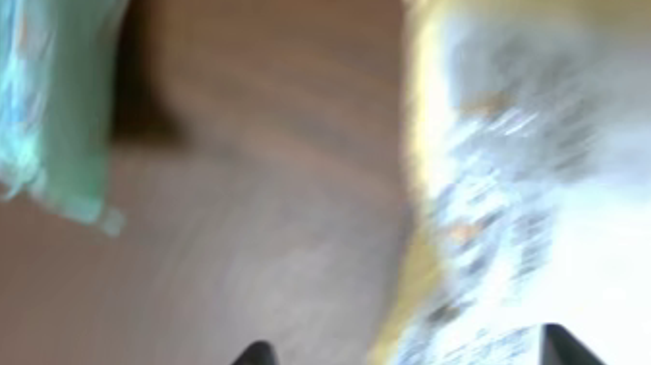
the point at column 578, row 282 observed depth (cm)	19.4
distance the point at column 37, row 190 to the point at column 114, row 55 (cm)	5.1
estimated depth of the point at column 609, row 323 (cm)	19.9
range to the point at column 37, row 190 (cm)	18.7
